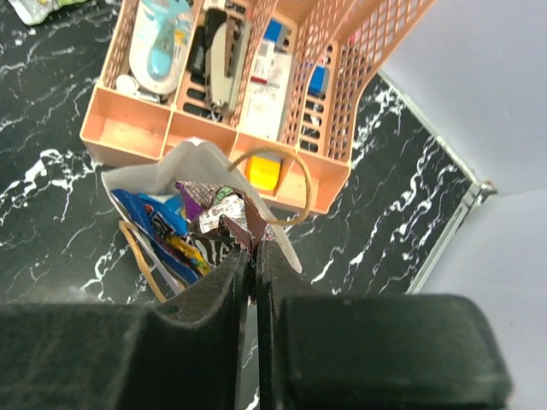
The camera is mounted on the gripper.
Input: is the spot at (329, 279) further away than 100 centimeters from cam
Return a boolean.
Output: false
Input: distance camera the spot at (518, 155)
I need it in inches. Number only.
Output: 23.8
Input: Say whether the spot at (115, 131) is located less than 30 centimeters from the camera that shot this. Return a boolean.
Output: false
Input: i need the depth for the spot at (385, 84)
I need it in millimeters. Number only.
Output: 623
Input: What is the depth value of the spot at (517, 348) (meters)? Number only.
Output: 0.031
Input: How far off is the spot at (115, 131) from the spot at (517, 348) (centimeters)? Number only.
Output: 48.3
